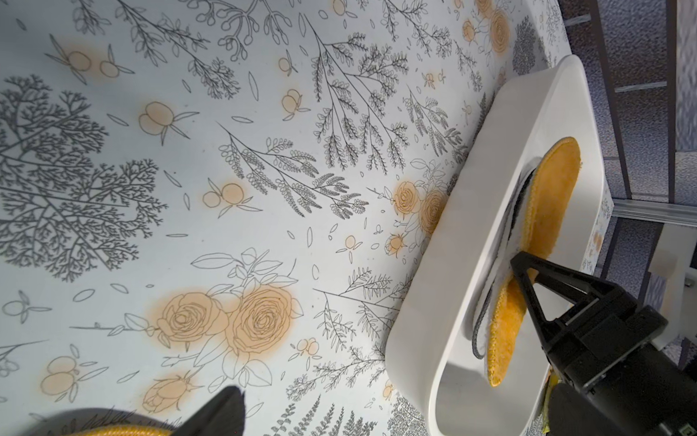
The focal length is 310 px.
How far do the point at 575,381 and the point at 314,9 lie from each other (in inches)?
10.69

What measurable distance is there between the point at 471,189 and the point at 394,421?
0.224 metres

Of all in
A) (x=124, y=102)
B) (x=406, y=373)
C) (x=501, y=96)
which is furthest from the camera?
(x=501, y=96)

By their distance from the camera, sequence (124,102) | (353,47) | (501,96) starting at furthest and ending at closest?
(501,96) → (353,47) → (124,102)

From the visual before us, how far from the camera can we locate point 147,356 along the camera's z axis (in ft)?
0.576

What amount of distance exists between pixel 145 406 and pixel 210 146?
0.131m

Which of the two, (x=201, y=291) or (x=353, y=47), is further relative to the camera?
(x=353, y=47)

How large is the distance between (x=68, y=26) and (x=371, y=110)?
156mm

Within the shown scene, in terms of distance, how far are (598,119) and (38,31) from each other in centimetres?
74.2

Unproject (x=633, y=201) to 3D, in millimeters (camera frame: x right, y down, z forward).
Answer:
(732, -41, 710)

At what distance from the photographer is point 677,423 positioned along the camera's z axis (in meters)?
0.152

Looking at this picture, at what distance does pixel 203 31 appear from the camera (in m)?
0.167

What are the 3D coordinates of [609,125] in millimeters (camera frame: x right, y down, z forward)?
(516, -172, 553)

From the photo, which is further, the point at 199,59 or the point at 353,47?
the point at 353,47

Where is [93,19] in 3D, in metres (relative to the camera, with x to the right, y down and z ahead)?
(-0.102, -0.076, 0.145)

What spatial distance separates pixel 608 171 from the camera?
0.665 meters

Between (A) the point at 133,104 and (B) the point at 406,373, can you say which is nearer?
(A) the point at 133,104

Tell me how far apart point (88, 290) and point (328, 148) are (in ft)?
0.457

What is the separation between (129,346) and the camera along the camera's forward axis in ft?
0.559

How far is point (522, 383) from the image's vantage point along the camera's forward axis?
361 millimetres

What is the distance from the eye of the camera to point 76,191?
0.493 feet

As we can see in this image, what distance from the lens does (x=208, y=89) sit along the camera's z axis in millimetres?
172

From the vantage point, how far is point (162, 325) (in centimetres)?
17.7
